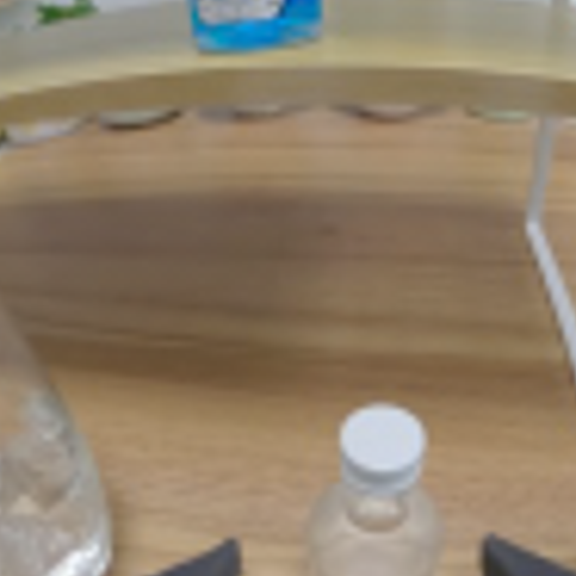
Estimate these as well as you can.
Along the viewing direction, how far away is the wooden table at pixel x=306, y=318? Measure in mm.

Approx. 294 mm

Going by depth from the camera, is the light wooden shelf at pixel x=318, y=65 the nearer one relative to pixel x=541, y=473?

Yep

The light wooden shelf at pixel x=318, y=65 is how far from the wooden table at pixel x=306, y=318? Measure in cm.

Approx. 18.2 cm

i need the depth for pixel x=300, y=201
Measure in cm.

Approx. 40.5 cm

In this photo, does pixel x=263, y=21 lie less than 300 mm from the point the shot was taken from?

Yep

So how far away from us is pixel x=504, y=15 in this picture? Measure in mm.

Approx. 208 mm

